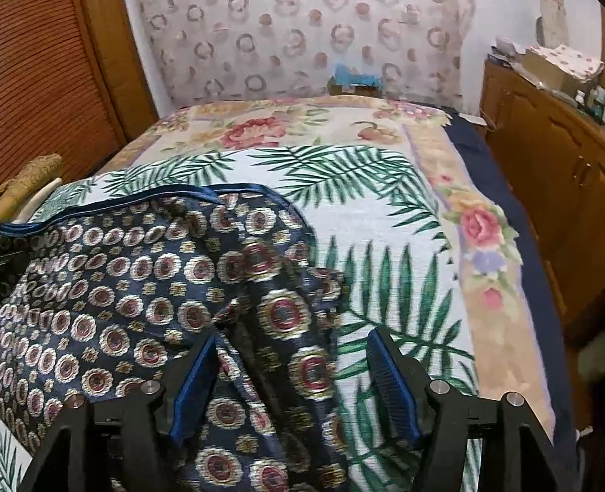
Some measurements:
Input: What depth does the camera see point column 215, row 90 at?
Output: 1.71 metres.
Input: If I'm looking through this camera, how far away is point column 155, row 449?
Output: 0.05 metres.
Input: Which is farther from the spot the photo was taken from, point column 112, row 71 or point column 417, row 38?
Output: Point column 417, row 38.
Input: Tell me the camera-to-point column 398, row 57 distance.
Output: 1.37 metres.
